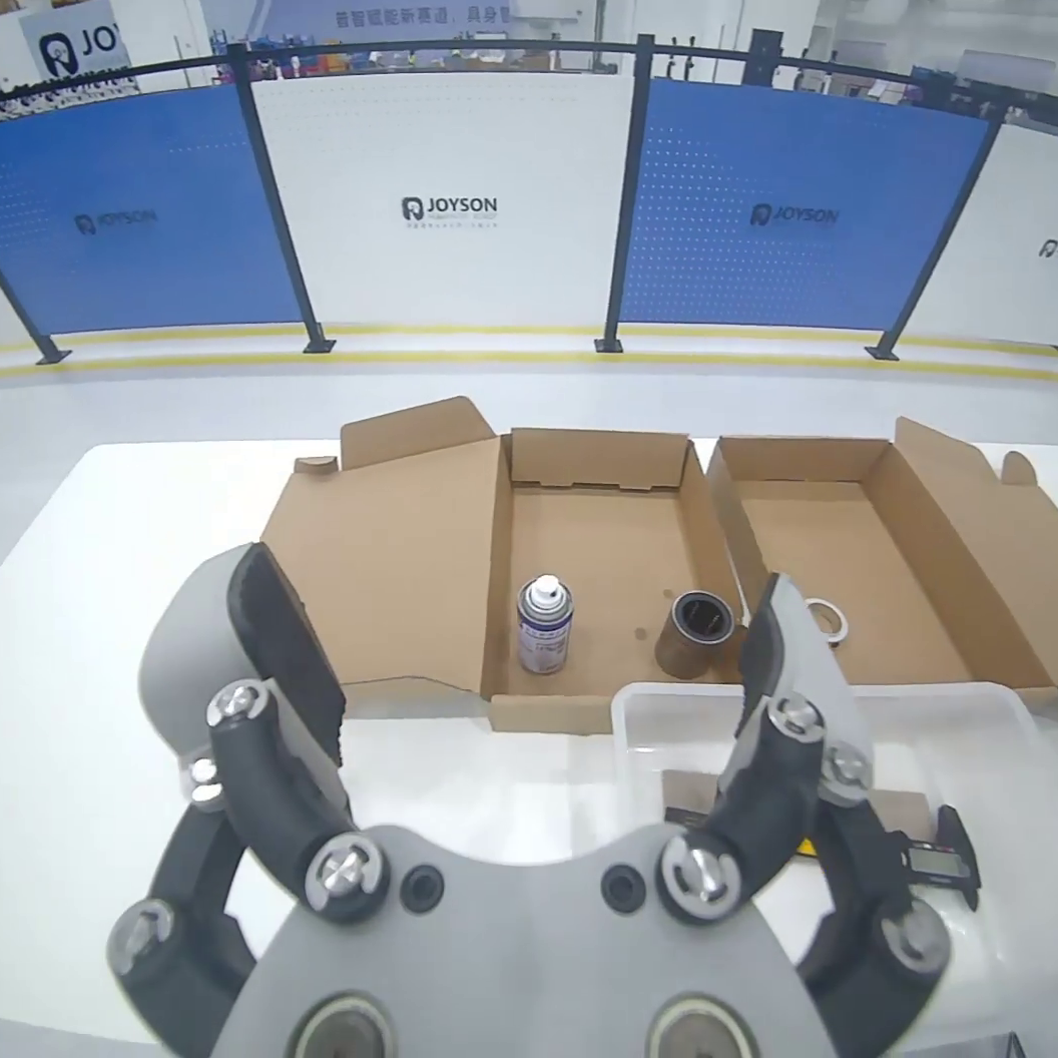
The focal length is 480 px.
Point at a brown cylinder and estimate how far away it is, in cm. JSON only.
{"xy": [698, 626], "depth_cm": 41.1}
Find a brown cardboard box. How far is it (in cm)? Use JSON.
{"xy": [409, 552], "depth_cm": 46.2}
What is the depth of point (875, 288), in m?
2.234
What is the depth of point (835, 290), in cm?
225.2
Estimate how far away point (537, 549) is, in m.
0.522
